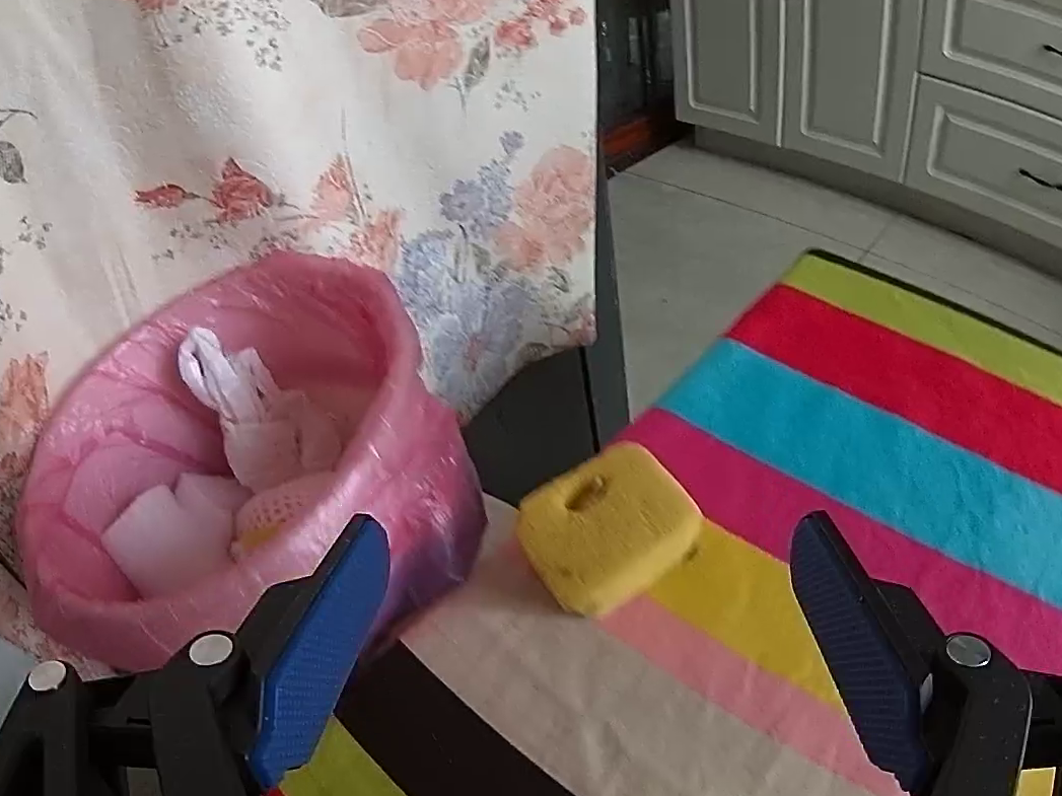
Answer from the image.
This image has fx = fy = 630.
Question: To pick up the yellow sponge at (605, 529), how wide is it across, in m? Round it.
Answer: 0.07 m wide.

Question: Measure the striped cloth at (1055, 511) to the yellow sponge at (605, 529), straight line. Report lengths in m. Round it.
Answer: The distance is about 0.23 m.

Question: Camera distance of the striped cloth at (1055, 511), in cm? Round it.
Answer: 24 cm.

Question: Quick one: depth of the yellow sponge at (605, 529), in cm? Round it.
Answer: Maybe 24 cm.

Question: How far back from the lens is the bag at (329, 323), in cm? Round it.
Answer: The camera is 35 cm from the bag at (329, 323).

